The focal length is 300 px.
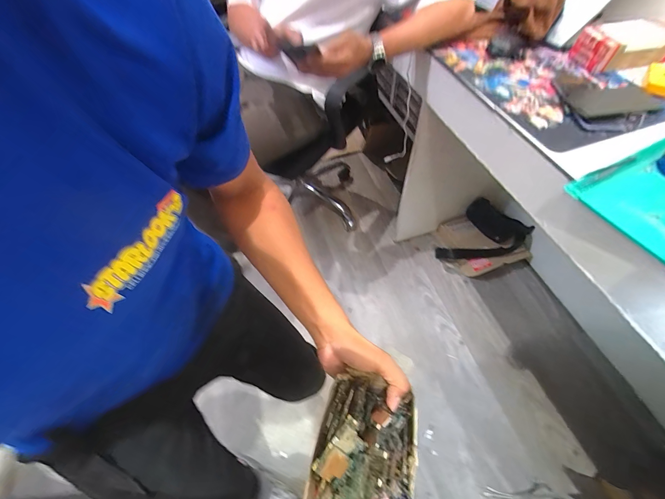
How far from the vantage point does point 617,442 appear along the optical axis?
3.004ft

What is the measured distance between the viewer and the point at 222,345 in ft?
1.818

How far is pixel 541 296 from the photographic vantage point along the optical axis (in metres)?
1.177

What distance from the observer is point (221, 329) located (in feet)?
1.829

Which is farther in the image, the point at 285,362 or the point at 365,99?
the point at 365,99

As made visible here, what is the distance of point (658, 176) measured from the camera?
18.36 inches

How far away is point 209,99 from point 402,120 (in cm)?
113.8

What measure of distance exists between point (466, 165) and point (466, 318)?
1.912 feet

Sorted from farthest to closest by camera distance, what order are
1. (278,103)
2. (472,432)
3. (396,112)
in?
(396,112) → (472,432) → (278,103)

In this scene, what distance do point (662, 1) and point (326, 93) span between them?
32.74 inches

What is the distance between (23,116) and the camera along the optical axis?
143mm

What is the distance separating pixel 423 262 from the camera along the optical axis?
1.319m

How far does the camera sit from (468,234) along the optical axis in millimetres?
1298

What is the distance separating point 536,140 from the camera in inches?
20.26

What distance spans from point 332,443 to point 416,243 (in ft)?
3.919

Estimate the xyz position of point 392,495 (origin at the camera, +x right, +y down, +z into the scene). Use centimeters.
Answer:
(6.4, 26.6, 32.1)

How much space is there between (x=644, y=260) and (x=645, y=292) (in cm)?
5.2

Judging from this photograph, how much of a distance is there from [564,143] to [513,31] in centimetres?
38.3

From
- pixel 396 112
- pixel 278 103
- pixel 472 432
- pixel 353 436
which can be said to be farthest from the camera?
pixel 396 112

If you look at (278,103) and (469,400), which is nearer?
(278,103)

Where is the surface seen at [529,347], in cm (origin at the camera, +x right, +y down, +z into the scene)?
(71.8, 35.6, 108.2)

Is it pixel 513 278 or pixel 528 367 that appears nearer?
pixel 528 367

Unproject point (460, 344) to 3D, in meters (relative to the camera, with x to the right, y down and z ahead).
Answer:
(0.480, 0.354, 1.113)
